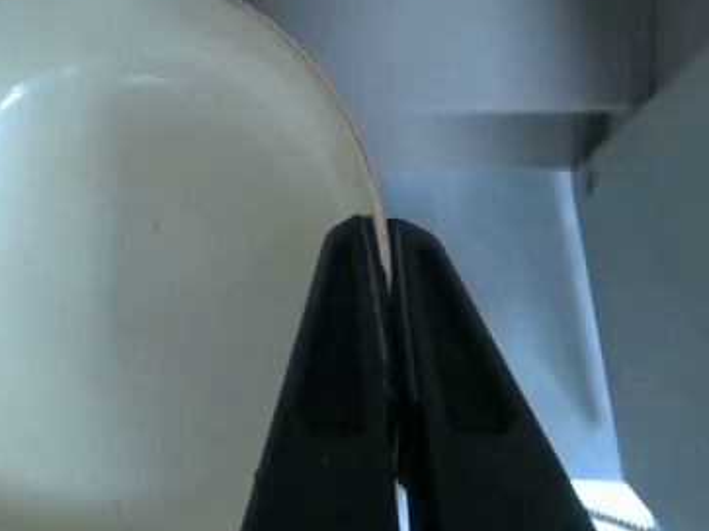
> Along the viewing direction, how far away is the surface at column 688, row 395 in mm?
520
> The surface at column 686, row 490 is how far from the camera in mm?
558
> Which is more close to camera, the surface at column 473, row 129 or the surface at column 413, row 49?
surface at column 413, row 49
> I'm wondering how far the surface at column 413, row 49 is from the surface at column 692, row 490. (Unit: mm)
448
